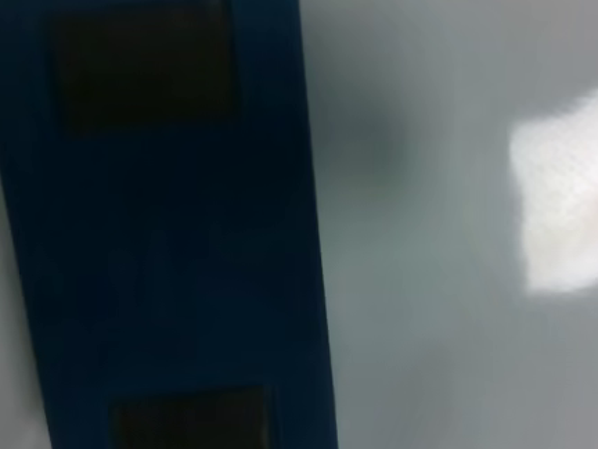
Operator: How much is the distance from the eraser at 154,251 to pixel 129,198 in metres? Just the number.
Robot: 0.011
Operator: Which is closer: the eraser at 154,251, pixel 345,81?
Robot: eraser at 154,251
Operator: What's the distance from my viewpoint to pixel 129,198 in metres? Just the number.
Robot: 0.150
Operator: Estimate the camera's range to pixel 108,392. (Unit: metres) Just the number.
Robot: 0.160
